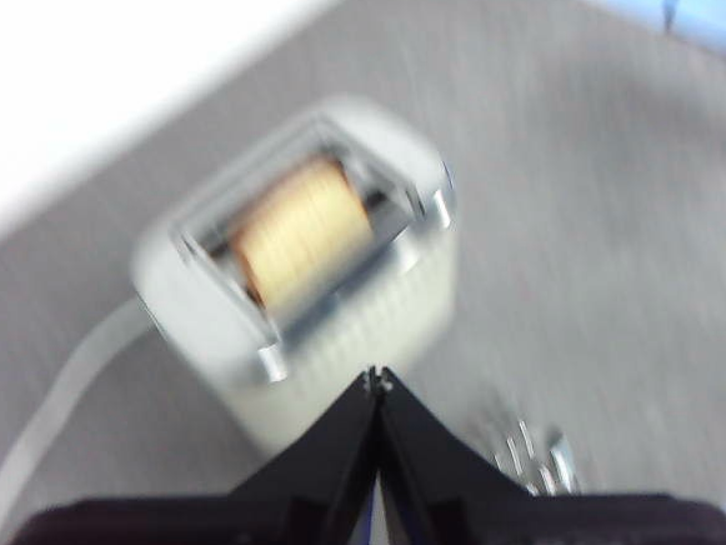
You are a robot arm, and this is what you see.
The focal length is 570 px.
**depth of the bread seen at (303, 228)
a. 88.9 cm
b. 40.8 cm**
b. 40.8 cm

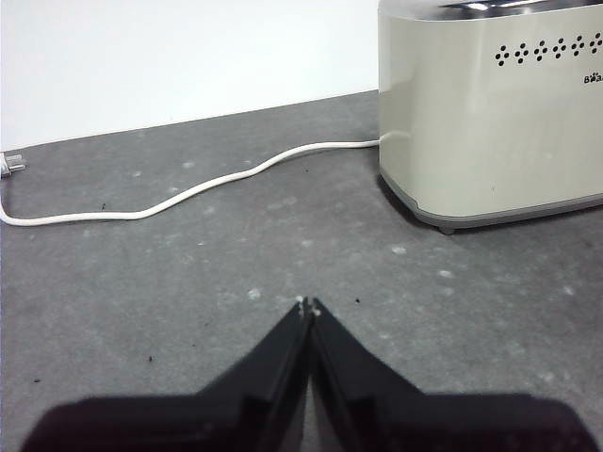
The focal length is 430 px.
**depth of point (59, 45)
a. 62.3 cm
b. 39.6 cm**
a. 62.3 cm

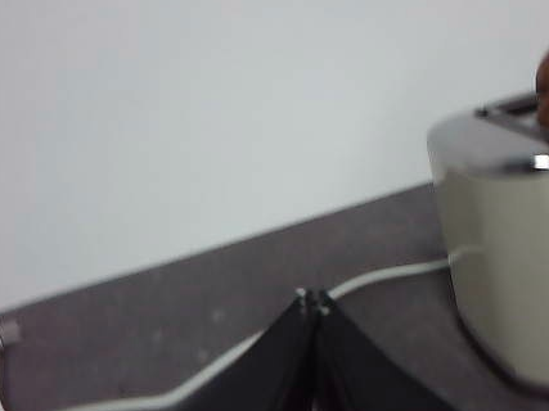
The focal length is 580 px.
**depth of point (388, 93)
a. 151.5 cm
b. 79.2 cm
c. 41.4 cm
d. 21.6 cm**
b. 79.2 cm

